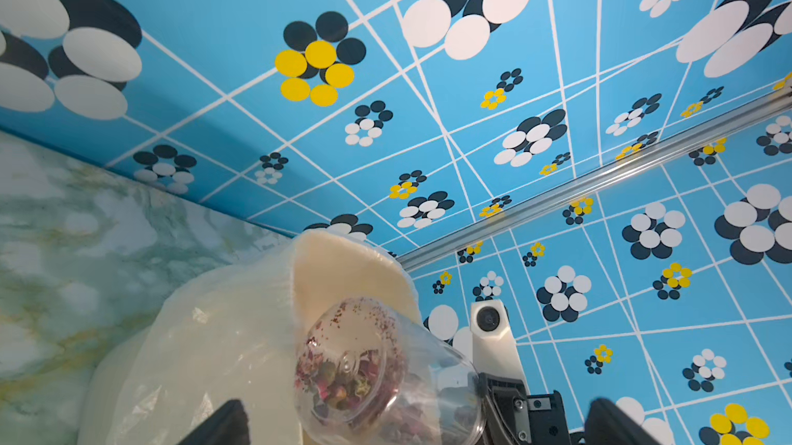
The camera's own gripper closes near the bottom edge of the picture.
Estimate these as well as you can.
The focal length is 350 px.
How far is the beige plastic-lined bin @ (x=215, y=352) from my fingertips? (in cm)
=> 16.8
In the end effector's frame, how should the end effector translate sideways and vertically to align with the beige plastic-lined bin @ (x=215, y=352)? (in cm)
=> 11.9 left; 7.5 down
